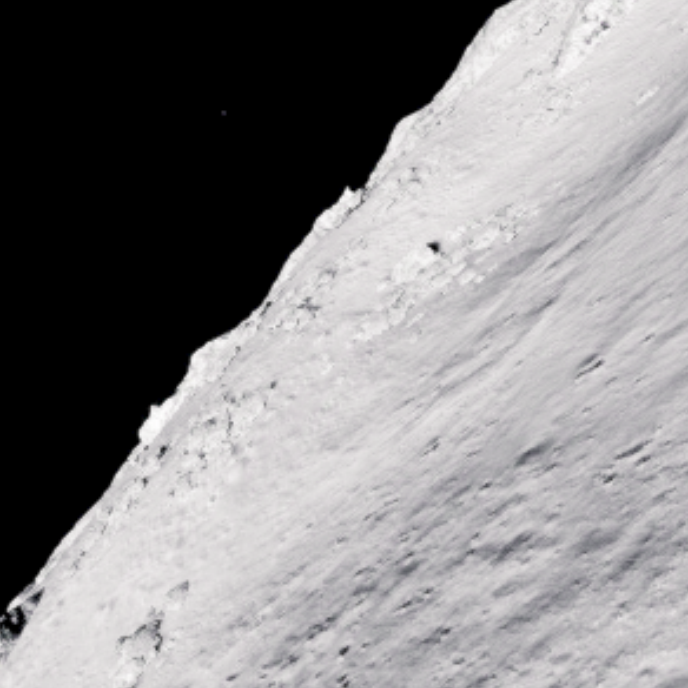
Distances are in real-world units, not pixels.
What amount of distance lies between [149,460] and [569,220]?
2976 centimetres

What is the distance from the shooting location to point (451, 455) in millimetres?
21435

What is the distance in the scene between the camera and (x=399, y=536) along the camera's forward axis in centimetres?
2023

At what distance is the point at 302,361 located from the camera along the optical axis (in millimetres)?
40542

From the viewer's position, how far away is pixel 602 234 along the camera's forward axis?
83.2ft

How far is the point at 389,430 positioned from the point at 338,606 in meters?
9.18

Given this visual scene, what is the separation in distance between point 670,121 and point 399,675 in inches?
935

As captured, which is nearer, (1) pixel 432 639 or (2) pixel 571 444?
(1) pixel 432 639

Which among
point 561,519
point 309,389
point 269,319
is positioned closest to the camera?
point 561,519

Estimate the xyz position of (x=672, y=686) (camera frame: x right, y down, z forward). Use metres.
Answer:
(3.74, 3.81, 9.67)

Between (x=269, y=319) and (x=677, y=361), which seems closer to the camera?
(x=677, y=361)

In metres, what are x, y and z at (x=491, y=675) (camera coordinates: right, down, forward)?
(2.19, 4.86, 12.55)

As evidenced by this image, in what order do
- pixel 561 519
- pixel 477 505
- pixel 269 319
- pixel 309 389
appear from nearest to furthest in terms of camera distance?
pixel 561 519, pixel 477 505, pixel 309 389, pixel 269 319

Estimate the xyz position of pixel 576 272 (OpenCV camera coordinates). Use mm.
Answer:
(7394, -2497, 24583)

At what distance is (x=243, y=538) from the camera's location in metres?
31.8

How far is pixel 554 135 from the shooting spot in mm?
41320

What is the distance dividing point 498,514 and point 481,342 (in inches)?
460

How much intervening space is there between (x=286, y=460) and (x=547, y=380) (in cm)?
1671

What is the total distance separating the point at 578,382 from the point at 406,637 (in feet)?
22.0

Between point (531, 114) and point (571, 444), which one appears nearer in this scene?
point (571, 444)

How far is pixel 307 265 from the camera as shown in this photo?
181 ft

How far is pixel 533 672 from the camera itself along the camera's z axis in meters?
11.8

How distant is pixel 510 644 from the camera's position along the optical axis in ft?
41.9
